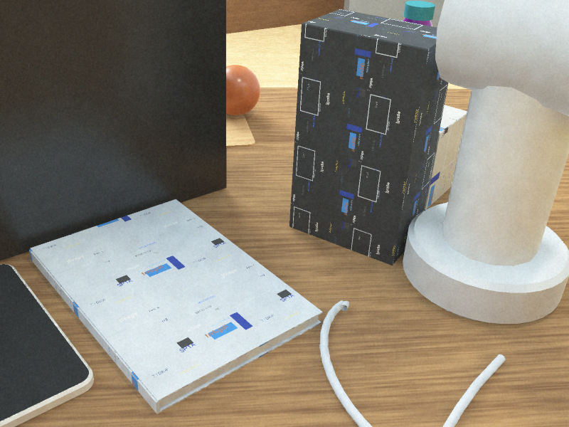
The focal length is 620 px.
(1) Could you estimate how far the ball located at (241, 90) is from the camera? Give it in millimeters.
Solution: 688 millimetres.
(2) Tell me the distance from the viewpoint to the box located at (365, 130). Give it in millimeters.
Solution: 448 millimetres.
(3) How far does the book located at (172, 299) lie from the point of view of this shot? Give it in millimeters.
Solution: 423 millimetres.
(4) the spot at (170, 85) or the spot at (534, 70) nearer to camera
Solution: The spot at (534, 70).
